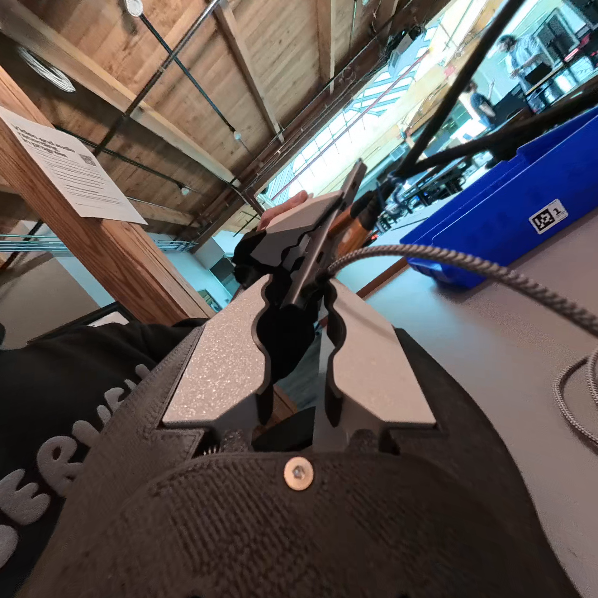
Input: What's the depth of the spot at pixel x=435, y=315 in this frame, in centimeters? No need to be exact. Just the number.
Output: 40
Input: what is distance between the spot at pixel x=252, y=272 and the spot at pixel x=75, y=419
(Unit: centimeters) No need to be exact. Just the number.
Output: 27
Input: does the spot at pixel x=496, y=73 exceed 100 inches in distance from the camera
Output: yes
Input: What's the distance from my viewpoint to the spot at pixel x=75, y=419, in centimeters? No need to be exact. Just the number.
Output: 29
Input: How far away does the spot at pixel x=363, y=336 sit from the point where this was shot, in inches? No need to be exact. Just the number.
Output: 4
